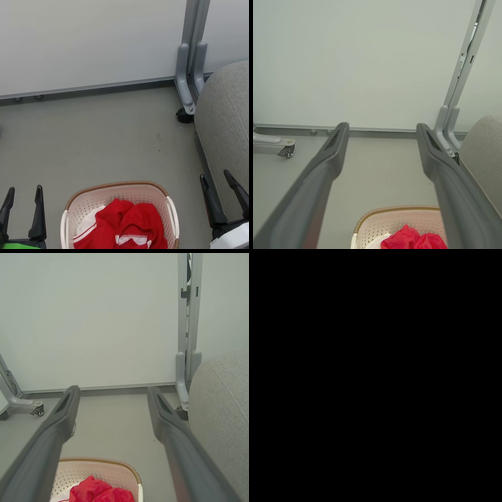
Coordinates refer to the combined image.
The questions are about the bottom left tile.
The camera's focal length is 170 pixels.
> Is the basket at pixel 96,468 nearer than 60 cm to the camera or not? Yes or no?
Yes.
> dist the basket at pixel 96,468 to the clothing at pixel 100,492? In centimetres, please.
Roughly 5.9 cm.
> Can you tell if the spot at pixel 64,490 is more than 73 cm away from the camera? Yes or no?
No.
> What's the z-distance of the clothing at pixel 100,492 from the camera? In centimetres, please.
Estimated at 45.8 cm.
> Tell me: the spot at pixel 219,355 or the spot at pixel 92,299, which is nearer the camera?
It's the spot at pixel 219,355.
> please estimate depth for the spot at pixel 23,274
In centimetres, please.
I'd say 67.9 cm.
> How far back from the lens is the spot at pixel 204,344? In centimetres, please.
77.1 cm, roughly.
